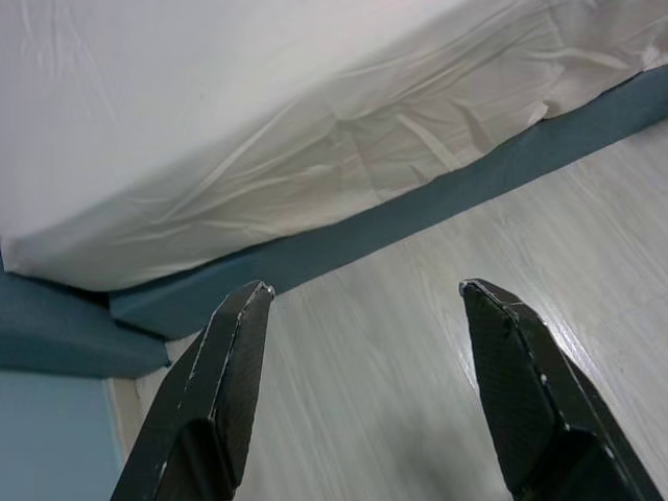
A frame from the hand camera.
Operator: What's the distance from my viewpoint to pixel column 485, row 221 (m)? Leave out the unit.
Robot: 0.803
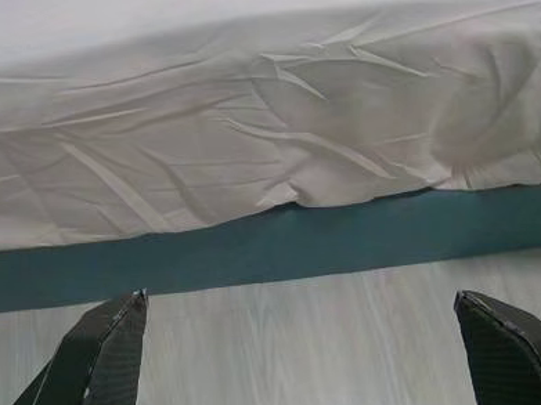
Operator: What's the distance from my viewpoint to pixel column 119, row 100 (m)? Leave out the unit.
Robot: 0.485
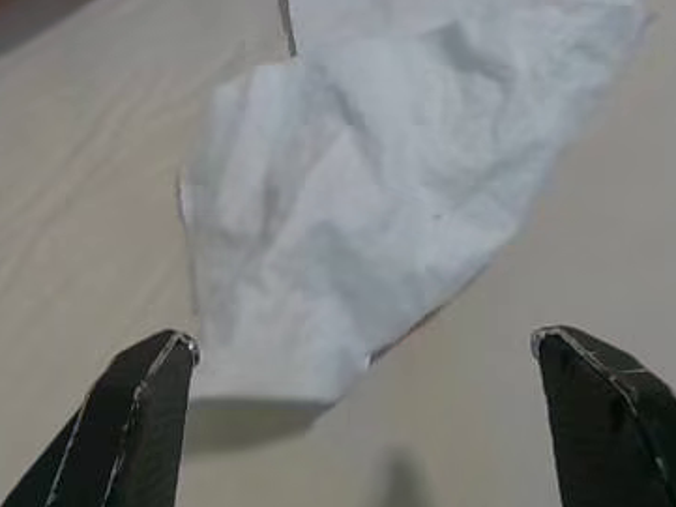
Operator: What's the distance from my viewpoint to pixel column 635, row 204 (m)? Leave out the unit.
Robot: 0.183
